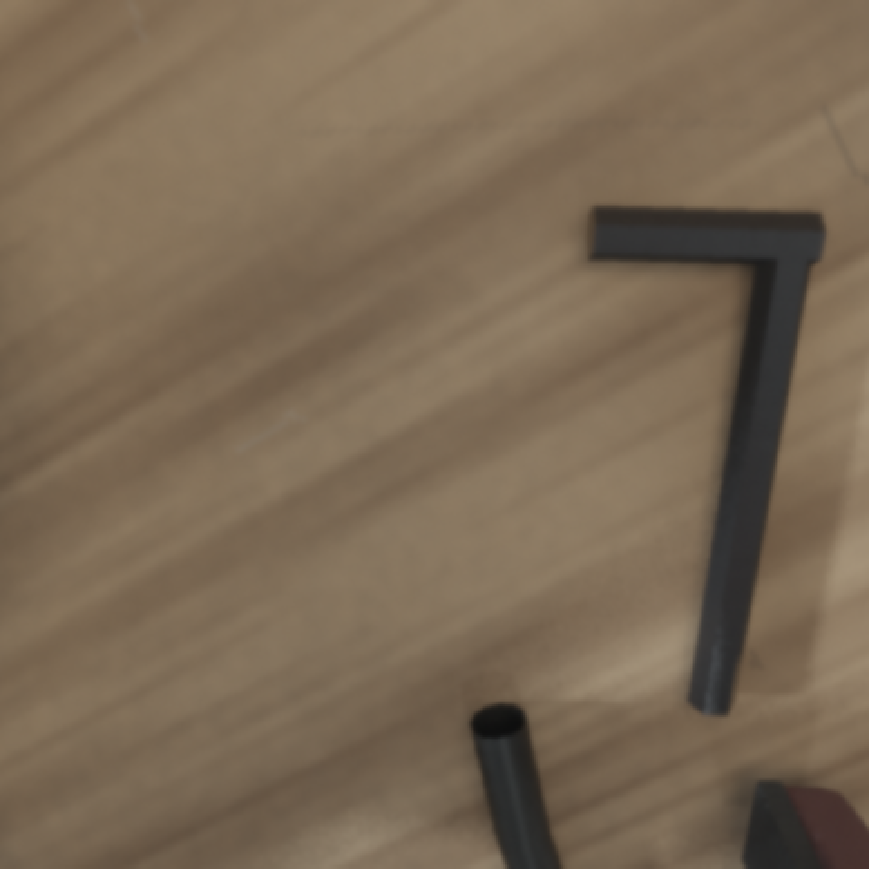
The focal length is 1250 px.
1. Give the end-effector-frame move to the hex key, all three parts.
3.0 cm right, 3.7 cm up and 0.1 cm forward.
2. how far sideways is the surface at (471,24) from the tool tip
0.9 cm right.
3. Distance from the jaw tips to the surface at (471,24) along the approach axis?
About 0.5 cm.
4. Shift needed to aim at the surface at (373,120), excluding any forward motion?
0.3 cm right and 5.6 cm up.
